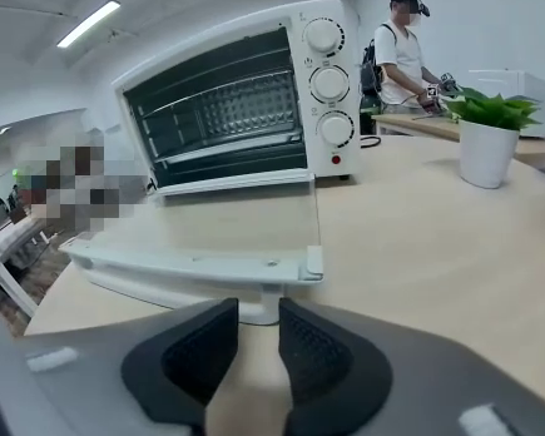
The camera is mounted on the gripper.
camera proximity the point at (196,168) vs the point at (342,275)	the point at (342,275)
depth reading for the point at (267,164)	347 millimetres
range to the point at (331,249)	190 millimetres
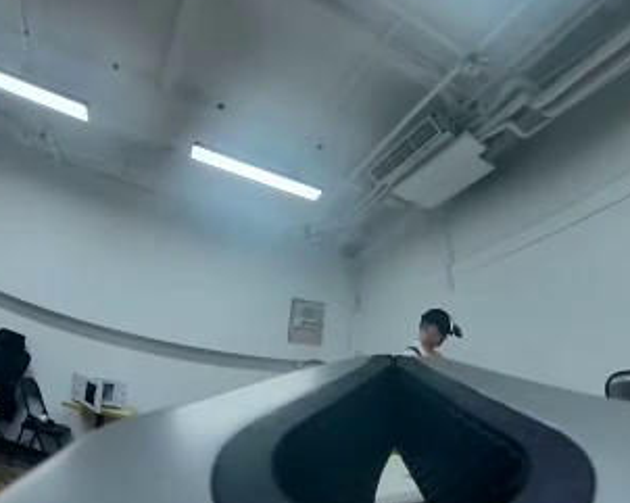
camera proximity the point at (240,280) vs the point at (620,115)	the point at (620,115)
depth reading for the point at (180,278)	3753 millimetres
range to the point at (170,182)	3777 millimetres
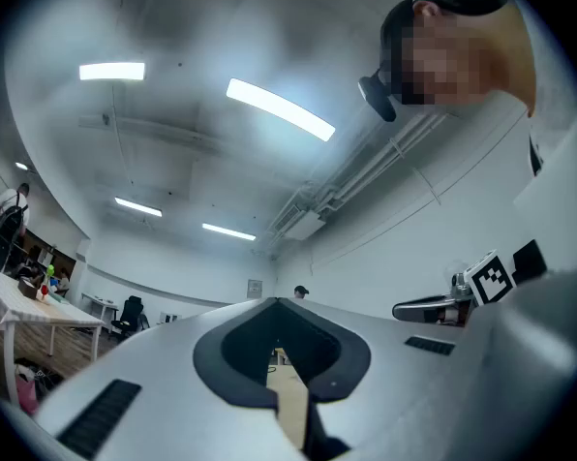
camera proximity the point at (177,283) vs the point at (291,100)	the point at (291,100)
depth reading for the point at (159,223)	3288 millimetres
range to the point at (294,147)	2268 millimetres
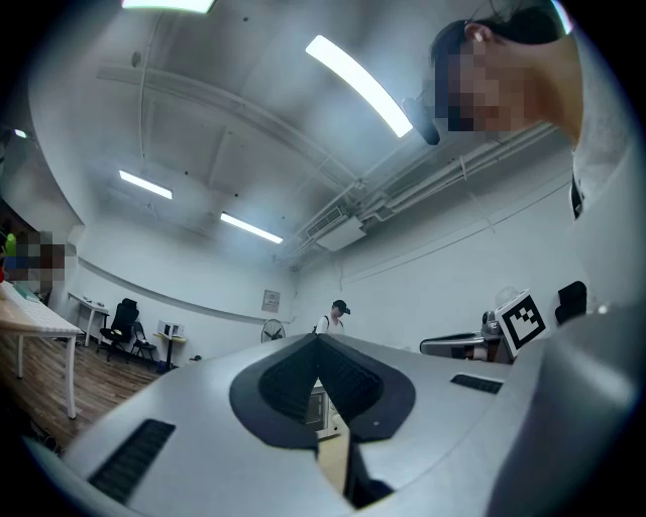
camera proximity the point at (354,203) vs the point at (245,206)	the point at (354,203)
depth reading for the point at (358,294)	2727 millimetres
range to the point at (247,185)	2503 millimetres
